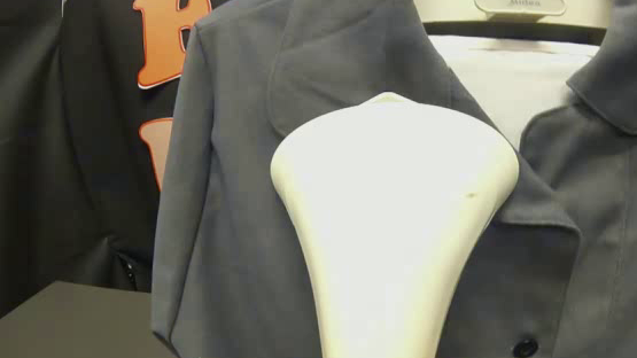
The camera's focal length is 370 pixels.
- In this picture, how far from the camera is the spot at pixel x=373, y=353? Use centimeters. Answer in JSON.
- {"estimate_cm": 10.1}
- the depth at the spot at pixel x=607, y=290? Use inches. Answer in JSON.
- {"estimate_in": 5.8}
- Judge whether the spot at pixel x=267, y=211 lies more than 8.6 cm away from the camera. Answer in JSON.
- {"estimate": true}
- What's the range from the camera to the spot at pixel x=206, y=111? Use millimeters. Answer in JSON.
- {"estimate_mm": 223}
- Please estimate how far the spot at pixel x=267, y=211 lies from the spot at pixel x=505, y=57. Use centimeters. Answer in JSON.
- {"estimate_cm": 16.9}
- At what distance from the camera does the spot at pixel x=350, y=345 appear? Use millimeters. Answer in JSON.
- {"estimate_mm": 105}
